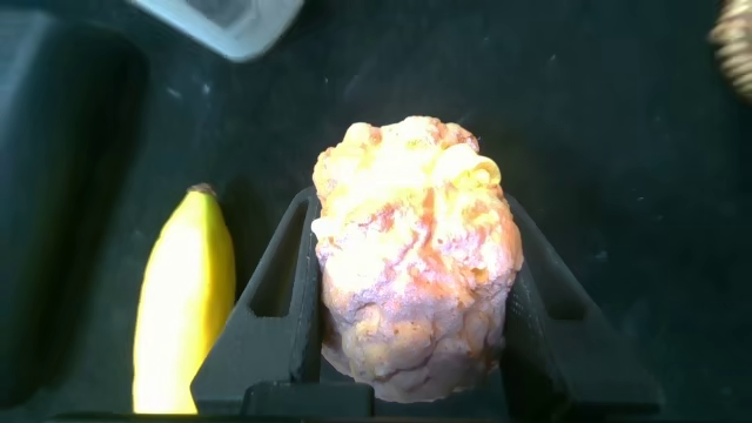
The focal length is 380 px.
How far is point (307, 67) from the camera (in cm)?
14.8
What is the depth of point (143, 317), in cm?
13.8
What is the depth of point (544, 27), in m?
0.132
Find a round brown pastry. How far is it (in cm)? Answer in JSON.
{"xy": [418, 247], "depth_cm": 9.0}
